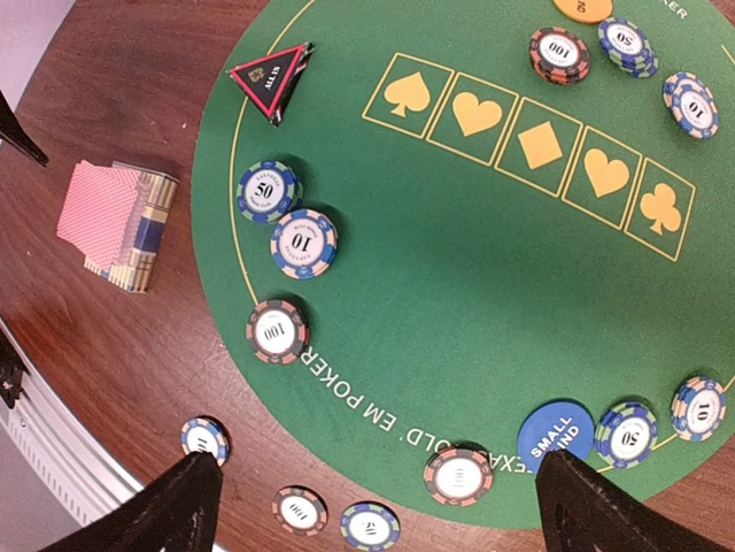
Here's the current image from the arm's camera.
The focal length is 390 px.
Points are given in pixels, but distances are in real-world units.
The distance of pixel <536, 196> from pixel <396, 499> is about 20.6 centimeters.
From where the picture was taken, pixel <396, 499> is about 21.9 centimeters away.
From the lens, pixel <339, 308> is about 23.4 centimeters away.
